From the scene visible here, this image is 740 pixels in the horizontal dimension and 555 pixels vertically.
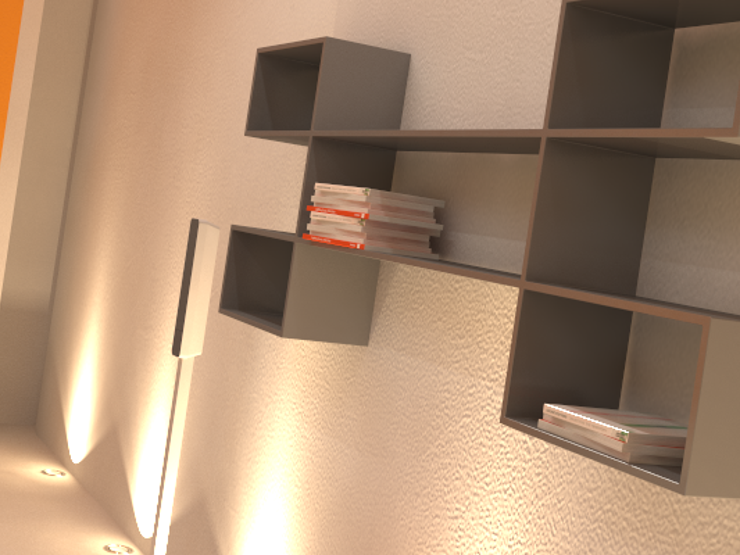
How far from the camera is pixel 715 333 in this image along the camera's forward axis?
185 cm

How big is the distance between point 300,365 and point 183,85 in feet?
5.78

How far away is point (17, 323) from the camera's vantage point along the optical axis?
6.66 metres

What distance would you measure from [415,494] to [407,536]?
10 centimetres

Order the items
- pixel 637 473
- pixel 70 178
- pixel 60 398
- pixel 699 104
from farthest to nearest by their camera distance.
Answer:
pixel 70 178
pixel 60 398
pixel 699 104
pixel 637 473

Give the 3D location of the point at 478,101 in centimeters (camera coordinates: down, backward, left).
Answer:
(-42, -295, -26)

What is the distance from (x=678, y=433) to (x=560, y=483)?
51cm

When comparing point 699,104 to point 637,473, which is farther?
point 699,104

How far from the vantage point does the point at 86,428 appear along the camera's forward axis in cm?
566

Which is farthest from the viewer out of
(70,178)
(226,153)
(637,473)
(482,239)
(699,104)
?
(70,178)

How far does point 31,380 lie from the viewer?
6.73 m

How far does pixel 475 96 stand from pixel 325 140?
44 cm

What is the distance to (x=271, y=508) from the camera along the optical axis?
374cm

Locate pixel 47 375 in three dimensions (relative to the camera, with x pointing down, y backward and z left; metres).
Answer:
(0.52, -6.46, 1.71)

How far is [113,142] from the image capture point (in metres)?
5.85

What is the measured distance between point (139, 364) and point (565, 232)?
310 cm

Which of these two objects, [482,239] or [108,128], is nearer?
[482,239]

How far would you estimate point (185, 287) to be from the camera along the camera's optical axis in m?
3.93

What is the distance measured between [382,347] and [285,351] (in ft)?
2.03

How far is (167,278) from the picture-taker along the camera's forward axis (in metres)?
4.87

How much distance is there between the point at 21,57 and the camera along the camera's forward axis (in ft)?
19.8

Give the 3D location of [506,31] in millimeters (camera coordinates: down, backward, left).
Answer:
(-575, -2875, -316)

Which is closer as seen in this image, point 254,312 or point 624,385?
point 624,385
